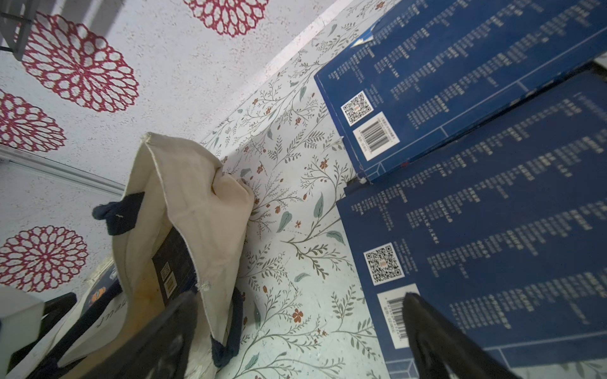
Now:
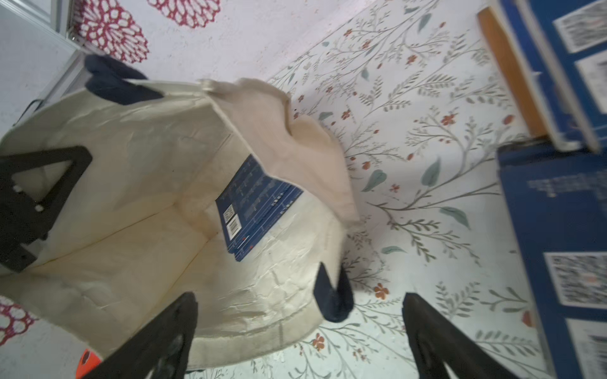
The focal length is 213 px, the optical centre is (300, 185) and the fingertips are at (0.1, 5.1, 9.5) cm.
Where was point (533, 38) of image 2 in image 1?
[336, 116]
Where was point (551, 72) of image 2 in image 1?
[346, 136]
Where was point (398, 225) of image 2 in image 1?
[303, 255]
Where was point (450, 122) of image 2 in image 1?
[325, 166]
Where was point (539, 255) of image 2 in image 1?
[362, 255]
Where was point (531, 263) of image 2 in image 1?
[358, 262]
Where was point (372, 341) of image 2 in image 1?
[296, 363]
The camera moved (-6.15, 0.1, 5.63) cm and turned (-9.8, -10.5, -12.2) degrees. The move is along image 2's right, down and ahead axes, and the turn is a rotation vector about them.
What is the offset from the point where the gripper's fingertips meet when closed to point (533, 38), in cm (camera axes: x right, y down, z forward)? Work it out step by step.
In image 1: (336, 116)
Lens distortion: small
Without the rotation = (336, 116) rotated by (9.8, 10.5, 12.2) degrees = (402, 83)
Disparity in x = 402 - 533 = -131 px
Pixels from centre = 402 - 300 = 102 px
Depth = (focal length * move right - pixels from centre * move ahead) / disparity = (213 * (-6.15) - 102 * 5.63) / (-131) = (-1309.95 - 574.26) / (-131) = -1884.21 / (-131) = 14.4 cm
Right of the camera ~ 15.9 cm
Down from the camera ~ -9.3 cm
From the fingertips = (right, down, depth) - fingertips = (15.9, -9.3, 14.4) - (0.1, 5.1, 9.5) = (15.8, -14.4, 4.9) cm
If I closed now, would that point be between the fingertips? no
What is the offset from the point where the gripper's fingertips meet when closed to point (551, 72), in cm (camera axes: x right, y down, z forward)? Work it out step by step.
In image 1: (346, 136)
Lens distortion: small
Without the rotation = (346, 136) rotated by (9.8, 10.5, 12.2) degrees = (408, 108)
Disparity in x = 408 - 551 = -143 px
Pixels from centre = 408 - 300 = 108 px
Depth = (focal length * move right - pixels from centre * move ahead) / disparity = (213 * (-6.15) - 108 * 5.63) / (-143) = (-1309.95 - 608.04) / (-143) = -1917.99 / (-143) = 13.4 cm
Right of the camera ~ 15.9 cm
Down from the camera ~ -6.7 cm
From the fingertips = (right, down, depth) - fingertips = (15.9, -6.7, 13.4) - (0.1, 5.1, 9.5) = (15.8, -11.8, 3.9) cm
If I closed now, would that point be between the fingertips? no
